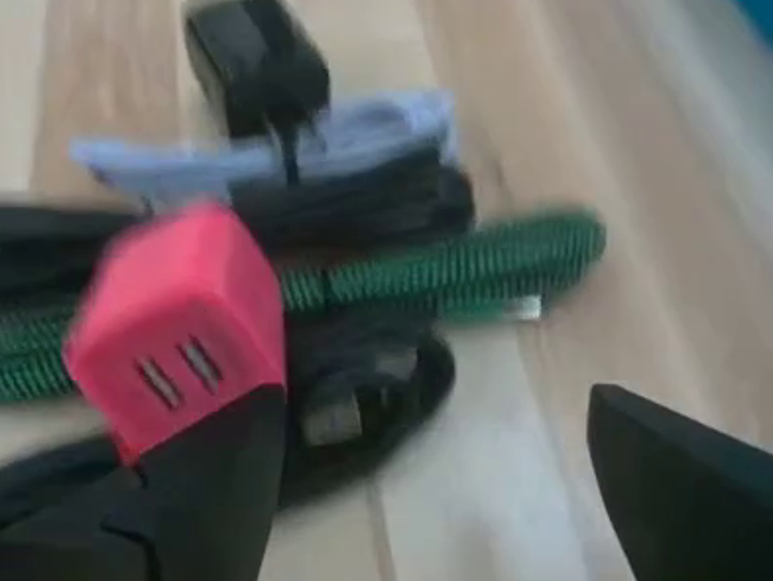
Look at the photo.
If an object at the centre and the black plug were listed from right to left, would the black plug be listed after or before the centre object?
after
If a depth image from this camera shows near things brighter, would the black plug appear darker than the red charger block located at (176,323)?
yes
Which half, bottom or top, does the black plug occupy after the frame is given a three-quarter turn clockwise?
bottom
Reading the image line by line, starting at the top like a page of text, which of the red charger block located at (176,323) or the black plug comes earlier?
the black plug
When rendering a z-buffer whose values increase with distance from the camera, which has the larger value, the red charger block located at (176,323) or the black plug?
the black plug
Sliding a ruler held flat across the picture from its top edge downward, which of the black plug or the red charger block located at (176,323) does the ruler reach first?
the black plug
